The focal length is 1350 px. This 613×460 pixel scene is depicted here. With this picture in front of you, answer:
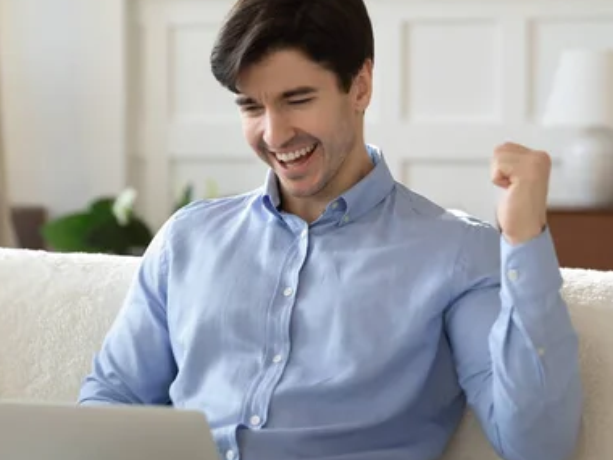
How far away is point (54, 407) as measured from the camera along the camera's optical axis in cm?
142

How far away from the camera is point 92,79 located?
17.6ft

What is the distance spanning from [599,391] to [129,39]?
389 cm

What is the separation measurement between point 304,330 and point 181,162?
3.61 m

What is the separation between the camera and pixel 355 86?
187 cm

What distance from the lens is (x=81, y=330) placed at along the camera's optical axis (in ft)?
7.07

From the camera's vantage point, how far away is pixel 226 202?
2.02m

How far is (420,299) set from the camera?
1753mm

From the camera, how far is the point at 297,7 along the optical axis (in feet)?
5.88

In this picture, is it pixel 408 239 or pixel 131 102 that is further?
pixel 131 102

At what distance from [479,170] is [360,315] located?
3.29 m

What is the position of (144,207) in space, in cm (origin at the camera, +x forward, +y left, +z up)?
(542, 65, 9)

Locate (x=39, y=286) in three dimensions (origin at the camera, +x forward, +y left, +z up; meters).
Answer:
(2.22, 0.44, -0.09)

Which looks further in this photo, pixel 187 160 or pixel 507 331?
pixel 187 160

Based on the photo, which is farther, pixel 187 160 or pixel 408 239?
pixel 187 160

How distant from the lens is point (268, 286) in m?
1.86

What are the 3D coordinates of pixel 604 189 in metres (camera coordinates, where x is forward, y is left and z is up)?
(4.58, -1.01, 0.14)

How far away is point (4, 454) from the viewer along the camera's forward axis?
1.49 m

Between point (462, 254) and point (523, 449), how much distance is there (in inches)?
10.6

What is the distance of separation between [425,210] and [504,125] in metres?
3.18

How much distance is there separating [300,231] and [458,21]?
3.29 m
